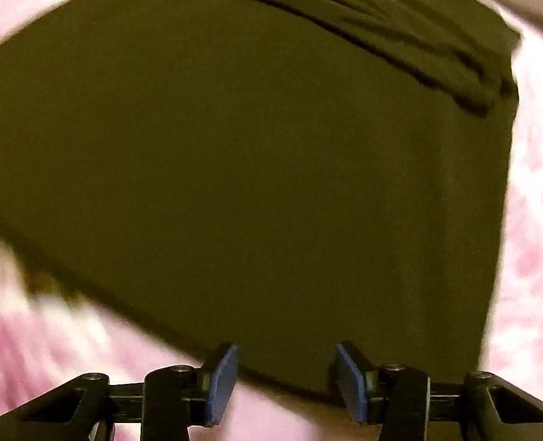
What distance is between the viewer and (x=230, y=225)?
0.228m

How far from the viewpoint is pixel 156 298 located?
200 mm

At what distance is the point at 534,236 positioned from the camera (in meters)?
0.242

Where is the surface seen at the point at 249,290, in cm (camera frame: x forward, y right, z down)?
(20.7, -1.2, 3.8)

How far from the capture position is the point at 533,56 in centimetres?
43.4

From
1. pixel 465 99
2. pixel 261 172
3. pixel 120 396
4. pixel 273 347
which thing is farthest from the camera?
pixel 465 99

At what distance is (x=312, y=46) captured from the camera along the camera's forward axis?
1.110 feet

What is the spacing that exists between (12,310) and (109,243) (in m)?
0.074

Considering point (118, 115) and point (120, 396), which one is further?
point (118, 115)

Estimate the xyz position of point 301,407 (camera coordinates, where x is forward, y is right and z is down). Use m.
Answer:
(0.175, 0.015, 0.092)

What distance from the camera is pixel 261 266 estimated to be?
0.216 metres

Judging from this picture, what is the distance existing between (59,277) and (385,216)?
8.04 inches

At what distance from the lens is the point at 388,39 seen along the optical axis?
36.9 cm

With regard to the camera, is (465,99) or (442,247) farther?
(465,99)

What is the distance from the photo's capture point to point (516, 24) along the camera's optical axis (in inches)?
19.38

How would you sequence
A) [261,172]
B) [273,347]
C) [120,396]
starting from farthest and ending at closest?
[261,172] → [273,347] → [120,396]

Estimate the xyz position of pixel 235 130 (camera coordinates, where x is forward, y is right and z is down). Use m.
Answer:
(0.266, -0.025, -0.063)

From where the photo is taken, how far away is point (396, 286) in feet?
0.703

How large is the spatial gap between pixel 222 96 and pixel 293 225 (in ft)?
0.399

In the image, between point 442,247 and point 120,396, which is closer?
point 120,396

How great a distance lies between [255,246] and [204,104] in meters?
0.123

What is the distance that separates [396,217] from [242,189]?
3.93 inches

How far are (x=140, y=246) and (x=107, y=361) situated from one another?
0.226 ft
